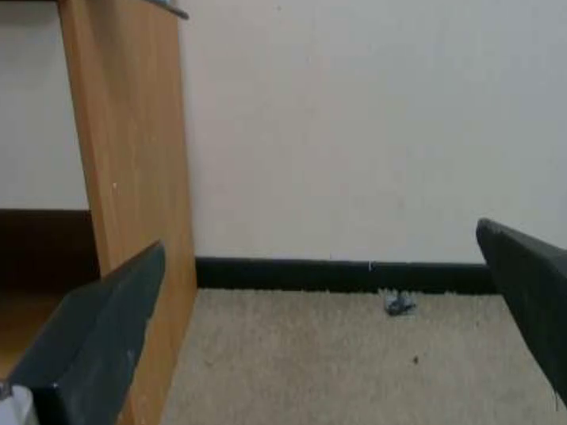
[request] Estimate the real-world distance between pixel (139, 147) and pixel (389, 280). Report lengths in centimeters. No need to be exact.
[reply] 56 centimetres.
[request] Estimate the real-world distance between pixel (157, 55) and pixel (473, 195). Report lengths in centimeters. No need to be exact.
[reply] 64 centimetres.
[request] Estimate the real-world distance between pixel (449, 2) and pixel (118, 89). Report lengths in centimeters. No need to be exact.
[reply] 56 centimetres.
